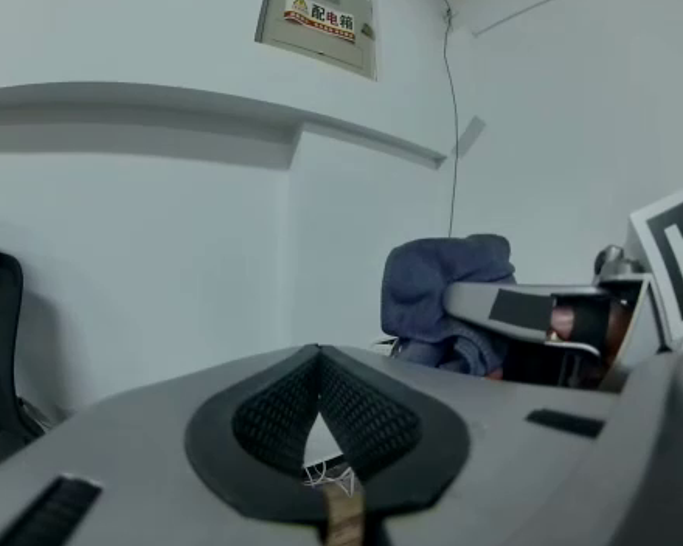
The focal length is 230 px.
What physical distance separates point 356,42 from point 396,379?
3.446ft

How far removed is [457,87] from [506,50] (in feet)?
0.966

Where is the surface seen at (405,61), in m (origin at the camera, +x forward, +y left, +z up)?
(0.708, -0.289, 0.843)

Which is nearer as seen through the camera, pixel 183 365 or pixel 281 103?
pixel 281 103

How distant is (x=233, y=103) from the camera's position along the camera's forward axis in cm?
49.4

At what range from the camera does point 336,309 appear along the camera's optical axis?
0.822 m

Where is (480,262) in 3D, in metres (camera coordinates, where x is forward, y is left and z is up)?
(0.158, -0.100, 0.005)

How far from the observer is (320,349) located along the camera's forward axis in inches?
4.27

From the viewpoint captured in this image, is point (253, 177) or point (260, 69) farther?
point (253, 177)

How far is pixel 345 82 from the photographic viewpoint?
0.600 m

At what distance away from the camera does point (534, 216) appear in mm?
738

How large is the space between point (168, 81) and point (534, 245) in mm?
1269

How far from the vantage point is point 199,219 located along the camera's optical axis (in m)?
0.614

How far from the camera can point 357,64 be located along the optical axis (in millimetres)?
651

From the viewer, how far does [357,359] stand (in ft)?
0.333

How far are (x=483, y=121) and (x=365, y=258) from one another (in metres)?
0.787

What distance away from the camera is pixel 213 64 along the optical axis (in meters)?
0.404

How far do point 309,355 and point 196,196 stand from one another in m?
0.693

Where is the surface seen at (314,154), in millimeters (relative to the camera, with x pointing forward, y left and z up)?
(655, 80, 364)

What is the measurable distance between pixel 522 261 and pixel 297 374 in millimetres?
998

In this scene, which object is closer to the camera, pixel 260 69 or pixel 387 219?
pixel 260 69
